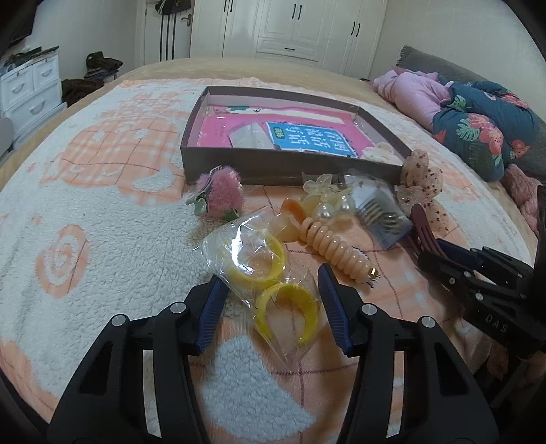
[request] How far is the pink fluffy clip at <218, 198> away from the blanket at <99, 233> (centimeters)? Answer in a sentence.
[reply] Measured in 3D, the distance from the pink fluffy clip at <218, 198> to the blanket at <99, 233> is 9.9 centimeters.
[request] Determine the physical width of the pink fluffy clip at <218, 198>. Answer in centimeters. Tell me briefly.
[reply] The pink fluffy clip at <218, 198> is roughly 3.4 centimeters across.
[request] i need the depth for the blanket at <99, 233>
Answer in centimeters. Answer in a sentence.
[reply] From the viewpoint of this photo, the blanket at <99, 233> is 11.7 centimeters away.
